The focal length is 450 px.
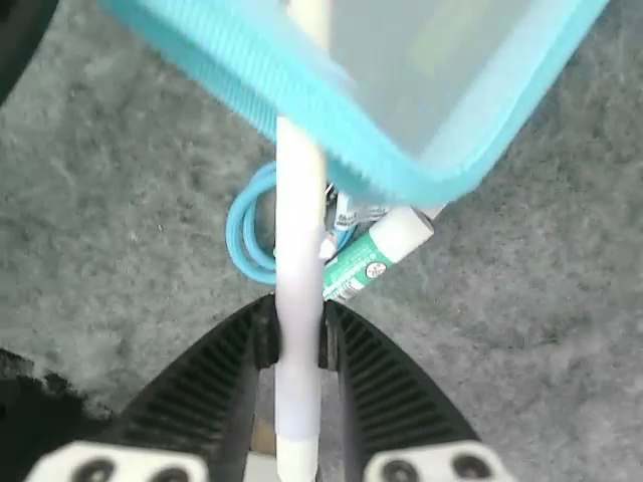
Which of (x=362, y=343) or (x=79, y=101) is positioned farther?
(x=79, y=101)

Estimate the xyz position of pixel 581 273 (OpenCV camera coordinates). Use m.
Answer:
(0.121, 0.016, 0.220)

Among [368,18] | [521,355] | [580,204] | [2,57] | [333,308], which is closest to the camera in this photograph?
[2,57]

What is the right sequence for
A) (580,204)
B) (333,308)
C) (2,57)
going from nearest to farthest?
(2,57)
(333,308)
(580,204)

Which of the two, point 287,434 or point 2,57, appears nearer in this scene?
point 2,57

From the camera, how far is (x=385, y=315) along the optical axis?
233 mm

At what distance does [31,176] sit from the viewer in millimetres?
206

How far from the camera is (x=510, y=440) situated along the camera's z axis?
26.8 centimetres

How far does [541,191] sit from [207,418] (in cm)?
17.4

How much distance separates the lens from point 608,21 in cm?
17.3

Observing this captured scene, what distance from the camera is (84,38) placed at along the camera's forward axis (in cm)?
18.0

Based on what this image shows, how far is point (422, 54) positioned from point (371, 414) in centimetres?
14.1

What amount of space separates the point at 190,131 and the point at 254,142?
0.03m

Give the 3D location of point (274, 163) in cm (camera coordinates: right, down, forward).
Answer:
(-2.5, -3.4, 19.9)

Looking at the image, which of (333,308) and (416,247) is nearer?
(333,308)

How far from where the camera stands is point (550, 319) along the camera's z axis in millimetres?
231

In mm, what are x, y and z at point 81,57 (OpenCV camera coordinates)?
(-100, -74, 183)

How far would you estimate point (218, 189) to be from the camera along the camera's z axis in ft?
0.68

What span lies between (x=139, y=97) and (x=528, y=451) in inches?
11.13

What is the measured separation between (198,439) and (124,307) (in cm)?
17.4

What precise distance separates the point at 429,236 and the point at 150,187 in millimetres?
128

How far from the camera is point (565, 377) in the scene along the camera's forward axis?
24.7cm

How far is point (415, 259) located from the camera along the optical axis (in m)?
0.22
